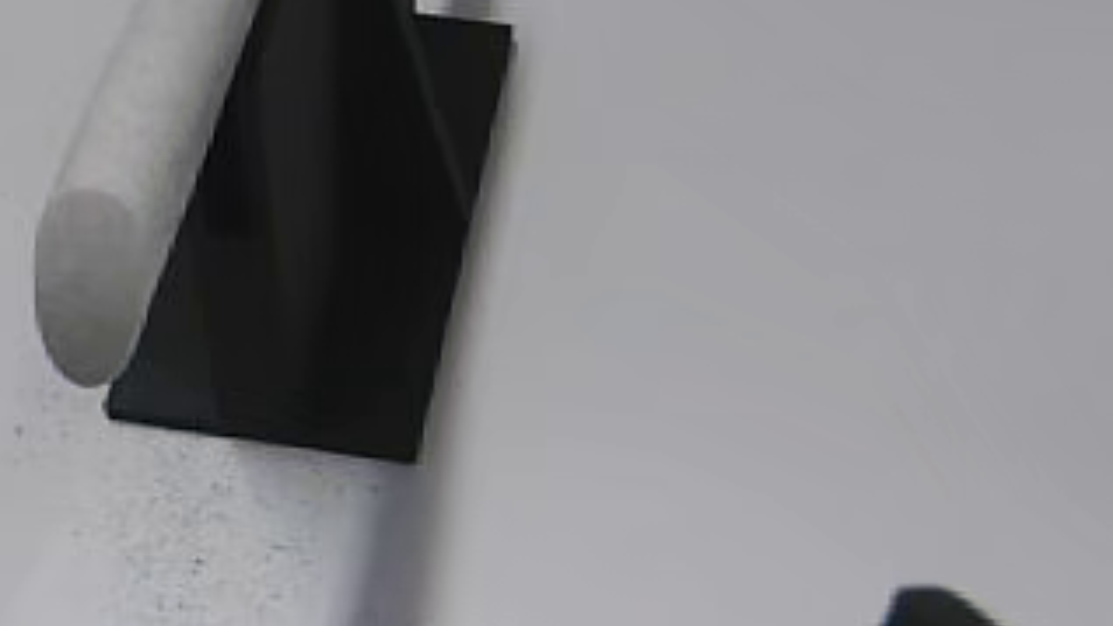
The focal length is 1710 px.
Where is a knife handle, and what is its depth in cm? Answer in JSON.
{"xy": [110, 218], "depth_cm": 27.0}
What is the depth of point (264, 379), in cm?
40.1
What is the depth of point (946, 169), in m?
0.472
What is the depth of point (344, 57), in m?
0.399
